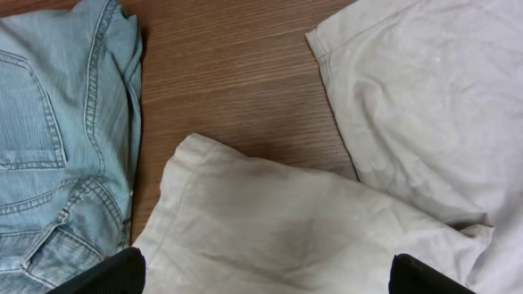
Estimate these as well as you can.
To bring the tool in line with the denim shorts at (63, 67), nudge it left.
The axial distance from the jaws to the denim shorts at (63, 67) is 20.8cm.
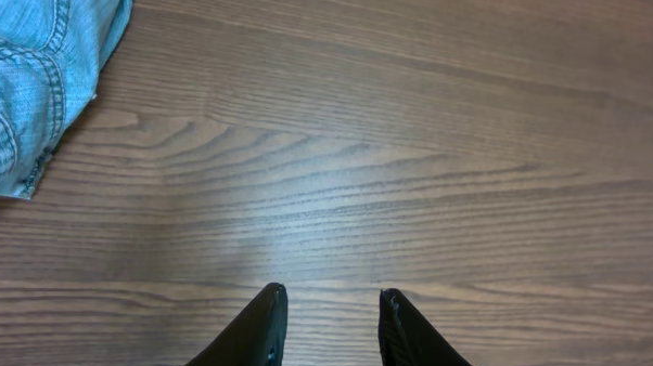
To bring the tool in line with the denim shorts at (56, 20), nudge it left.
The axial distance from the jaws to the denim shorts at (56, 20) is 16.7cm.
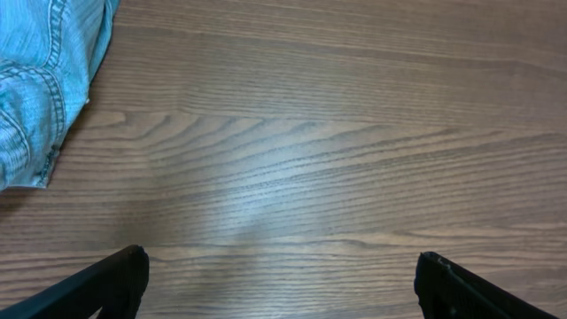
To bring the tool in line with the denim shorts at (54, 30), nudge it left.
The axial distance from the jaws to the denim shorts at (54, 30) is 16.7cm.
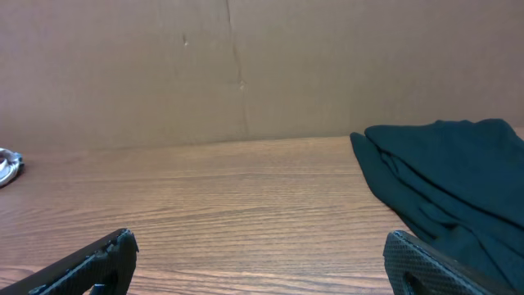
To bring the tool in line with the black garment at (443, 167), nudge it right.
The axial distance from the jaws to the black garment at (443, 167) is 29.6cm.
